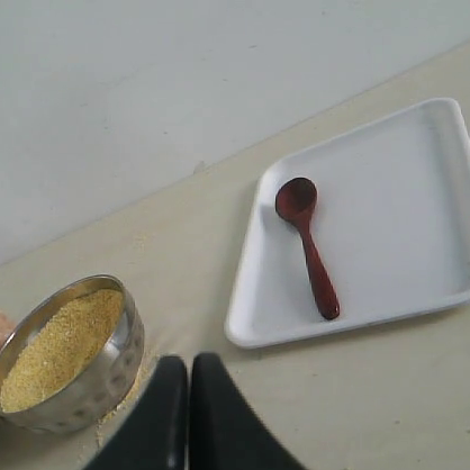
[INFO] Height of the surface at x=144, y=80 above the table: 0.14 m
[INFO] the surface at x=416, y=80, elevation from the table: 0.00 m
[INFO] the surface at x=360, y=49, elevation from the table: 0.05 m
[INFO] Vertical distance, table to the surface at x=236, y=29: 0.13 m
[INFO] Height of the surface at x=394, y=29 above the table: 0.05 m
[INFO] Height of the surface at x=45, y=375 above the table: 0.04 m
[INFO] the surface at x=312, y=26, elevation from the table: 0.10 m
